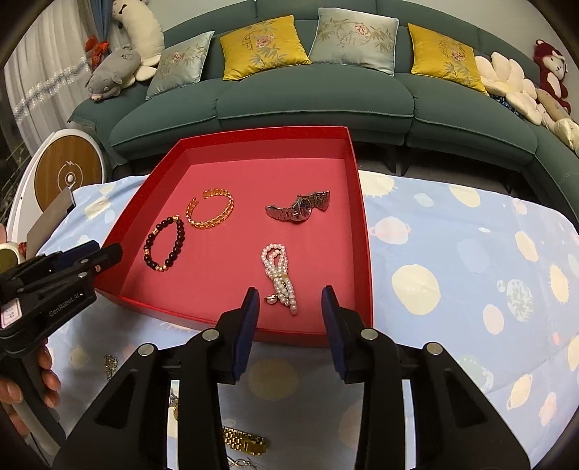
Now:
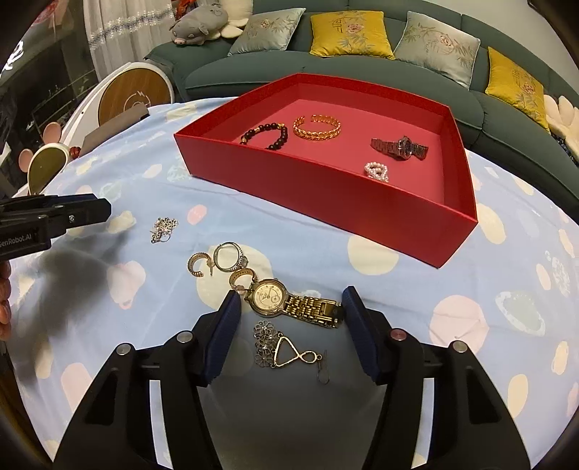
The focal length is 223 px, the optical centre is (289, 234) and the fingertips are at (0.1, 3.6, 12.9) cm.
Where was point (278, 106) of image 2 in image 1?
[173, 185]
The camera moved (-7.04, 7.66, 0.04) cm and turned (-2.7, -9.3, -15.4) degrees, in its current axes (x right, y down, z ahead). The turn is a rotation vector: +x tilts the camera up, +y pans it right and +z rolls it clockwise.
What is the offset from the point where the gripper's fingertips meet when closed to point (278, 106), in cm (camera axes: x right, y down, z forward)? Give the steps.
In image 1: (173, 185)
Lens distortion: too large to triangulate
Depth ≈ 28.3 cm
Right of the camera ≈ -1.6 cm
Down from the camera ≈ -18.4 cm
From the fingertips = (right, down, depth) - fingertips = (-1.6, -18.4, 28.3) - (0.1, 3.6, 12.9) = (-1.7, -22.0, 15.4) cm
Would closing now pinch that exact spot? no
